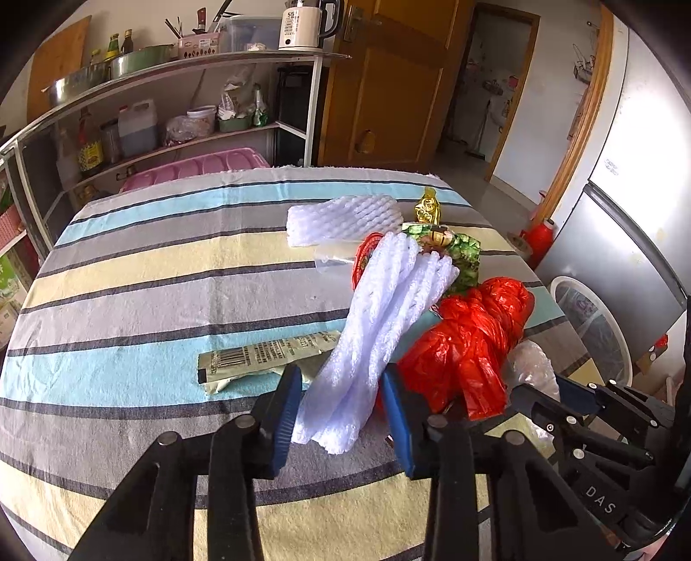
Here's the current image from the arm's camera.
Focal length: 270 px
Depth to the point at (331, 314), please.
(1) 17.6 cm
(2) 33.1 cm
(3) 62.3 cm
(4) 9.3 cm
1
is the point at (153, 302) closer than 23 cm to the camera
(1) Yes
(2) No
1
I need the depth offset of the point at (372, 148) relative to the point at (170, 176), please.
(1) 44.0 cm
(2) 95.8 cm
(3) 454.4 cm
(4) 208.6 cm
1
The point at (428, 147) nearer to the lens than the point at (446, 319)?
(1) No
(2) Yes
1
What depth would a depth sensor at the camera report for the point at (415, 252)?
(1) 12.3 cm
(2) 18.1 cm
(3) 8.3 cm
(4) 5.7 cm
1
